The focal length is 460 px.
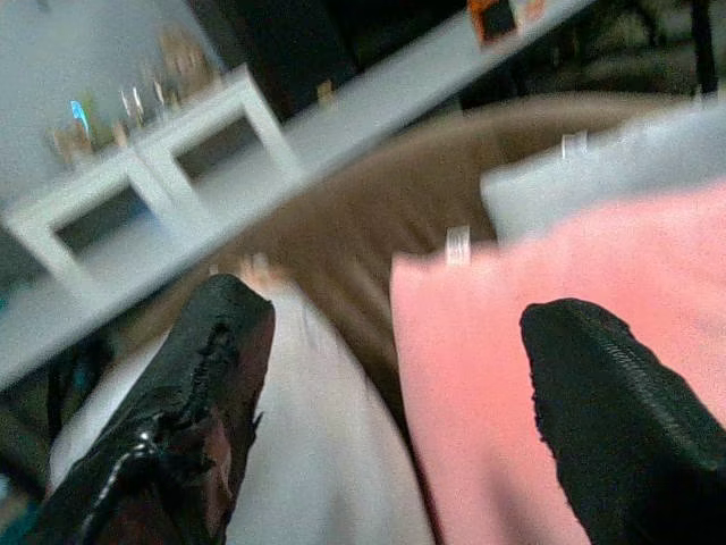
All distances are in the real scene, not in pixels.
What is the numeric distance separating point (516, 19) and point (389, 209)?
561 millimetres

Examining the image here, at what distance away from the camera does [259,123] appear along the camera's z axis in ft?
4.181

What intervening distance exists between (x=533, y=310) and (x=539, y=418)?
0.023m

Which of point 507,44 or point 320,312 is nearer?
point 320,312

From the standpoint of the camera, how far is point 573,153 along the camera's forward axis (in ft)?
1.584

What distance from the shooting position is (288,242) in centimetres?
57.3

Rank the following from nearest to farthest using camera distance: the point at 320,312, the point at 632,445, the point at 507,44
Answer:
the point at 632,445 → the point at 320,312 → the point at 507,44

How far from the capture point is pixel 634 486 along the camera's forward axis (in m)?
0.063

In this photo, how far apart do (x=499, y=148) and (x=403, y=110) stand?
0.242m

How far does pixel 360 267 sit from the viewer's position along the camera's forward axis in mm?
568

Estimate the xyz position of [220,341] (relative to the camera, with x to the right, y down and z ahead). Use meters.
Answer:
(-0.023, 0.012, 0.072)

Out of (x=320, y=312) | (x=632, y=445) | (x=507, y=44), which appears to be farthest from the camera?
(x=507, y=44)

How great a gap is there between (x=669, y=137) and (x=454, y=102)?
400mm

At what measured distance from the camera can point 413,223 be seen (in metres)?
0.583

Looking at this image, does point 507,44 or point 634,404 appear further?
point 507,44

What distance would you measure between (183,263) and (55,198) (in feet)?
2.389

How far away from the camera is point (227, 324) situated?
0.076 meters

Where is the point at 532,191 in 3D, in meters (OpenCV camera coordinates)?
(0.180, -0.081, 0.493)

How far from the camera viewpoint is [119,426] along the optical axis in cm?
5.9

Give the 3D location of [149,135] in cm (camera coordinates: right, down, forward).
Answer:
(-55.9, -33.9, 118.0)

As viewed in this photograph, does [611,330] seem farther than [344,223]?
No

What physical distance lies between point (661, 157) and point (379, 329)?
0.336 m

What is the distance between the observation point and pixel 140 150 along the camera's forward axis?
1.179m
